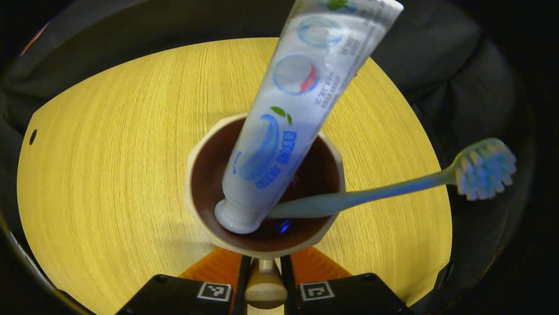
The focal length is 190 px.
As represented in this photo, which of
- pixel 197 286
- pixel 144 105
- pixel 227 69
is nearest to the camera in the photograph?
pixel 197 286

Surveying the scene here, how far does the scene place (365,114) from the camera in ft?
1.176

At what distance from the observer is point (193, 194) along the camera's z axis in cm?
8.2

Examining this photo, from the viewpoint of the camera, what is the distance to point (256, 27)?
1.179 feet

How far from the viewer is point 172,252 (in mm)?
201

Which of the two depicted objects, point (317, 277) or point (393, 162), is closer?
point (317, 277)

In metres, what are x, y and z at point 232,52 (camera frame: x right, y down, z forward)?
(-0.104, -0.279, 0.351)

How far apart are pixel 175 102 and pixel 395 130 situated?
1.560 ft

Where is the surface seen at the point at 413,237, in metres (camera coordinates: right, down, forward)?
(0.293, 0.189, 0.278)

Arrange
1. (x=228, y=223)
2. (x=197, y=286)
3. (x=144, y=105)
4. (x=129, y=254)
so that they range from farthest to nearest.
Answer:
1. (x=144, y=105)
2. (x=129, y=254)
3. (x=228, y=223)
4. (x=197, y=286)

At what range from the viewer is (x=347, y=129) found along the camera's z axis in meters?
0.334

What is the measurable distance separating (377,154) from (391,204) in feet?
0.374

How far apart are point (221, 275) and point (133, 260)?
0.257 metres

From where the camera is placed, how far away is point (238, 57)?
1.140ft

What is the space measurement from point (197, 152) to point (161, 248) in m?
0.235

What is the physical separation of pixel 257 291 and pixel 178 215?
0.699ft

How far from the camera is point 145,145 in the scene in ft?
0.820

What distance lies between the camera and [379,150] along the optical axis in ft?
1.099

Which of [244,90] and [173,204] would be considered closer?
[173,204]

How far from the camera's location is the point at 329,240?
245mm

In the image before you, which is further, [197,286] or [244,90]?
[244,90]

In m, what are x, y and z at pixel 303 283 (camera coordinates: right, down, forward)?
(0.012, 0.065, 0.065)

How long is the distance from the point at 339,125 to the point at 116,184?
426 mm
